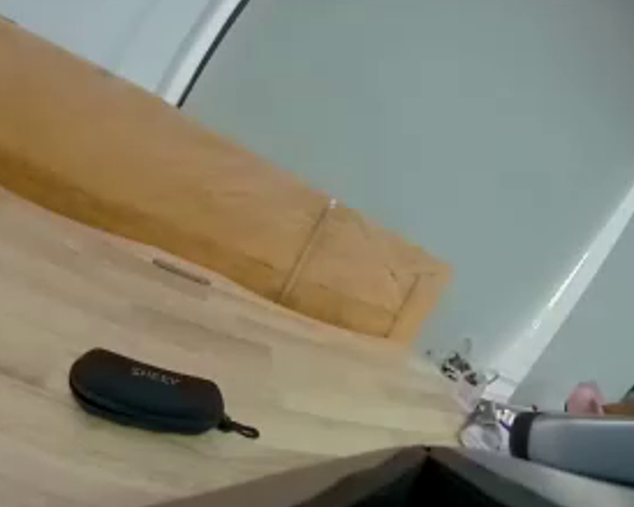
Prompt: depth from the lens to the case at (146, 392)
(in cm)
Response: 34.2

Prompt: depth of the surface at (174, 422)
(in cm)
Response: 34.8

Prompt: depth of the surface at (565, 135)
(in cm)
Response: 102.4

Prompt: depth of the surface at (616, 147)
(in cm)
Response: 106.4

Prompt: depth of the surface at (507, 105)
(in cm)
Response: 96.5

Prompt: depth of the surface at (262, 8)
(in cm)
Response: 80.1

